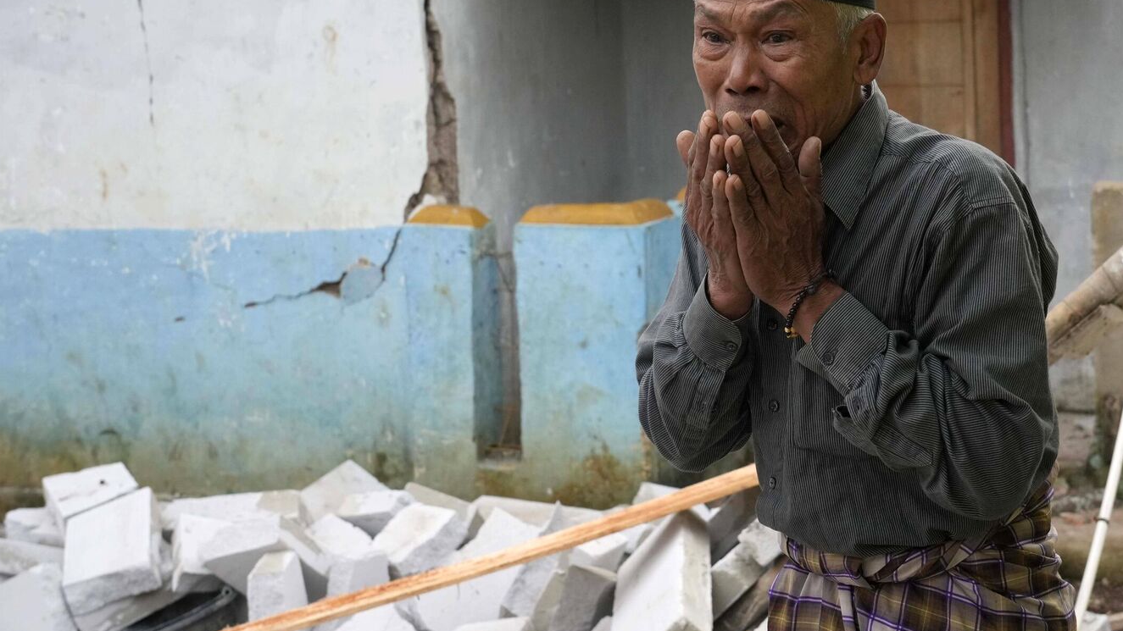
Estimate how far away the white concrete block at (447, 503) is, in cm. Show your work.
Opposite edges: (407, 482), (467, 541)
Actual size ≈ 35.8 cm
Apparent size = √((467 - 407)² + (541 - 482)²) = 84 px
Focal length ≈ 1400 px
Distance from the camera = focal length × actual size / apparent size = 1400 × 35.8 / 84 = 596.7 cm
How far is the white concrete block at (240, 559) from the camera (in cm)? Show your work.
Opposite edges: (274, 521), (222, 582)
Actual size ≈ 28.6 cm
Apparent size = √((274 - 222)² + (582 - 521)²) = 80 px
Distance from the camera = focal length × actual size / apparent size = 1400 × 28.6 / 80 = 500.5 cm
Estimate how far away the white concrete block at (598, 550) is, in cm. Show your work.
Opposite edges: (570, 553), (625, 552)
Actual size ≈ 18.7 cm
Apparent size = √((625 - 570)² + (553 - 552)²) = 55 px
Distance from the camera = focal length × actual size / apparent size = 1400 × 18.7 / 55 = 476.0 cm
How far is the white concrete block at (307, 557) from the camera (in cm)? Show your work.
Opposite edges: (282, 517), (319, 599)
Actual size ≈ 33.3 cm
Apparent size = √((319 - 282)² + (599 - 517)²) = 90 px
Distance from the camera = focal length × actual size / apparent size = 1400 × 33.3 / 90 = 518.0 cm
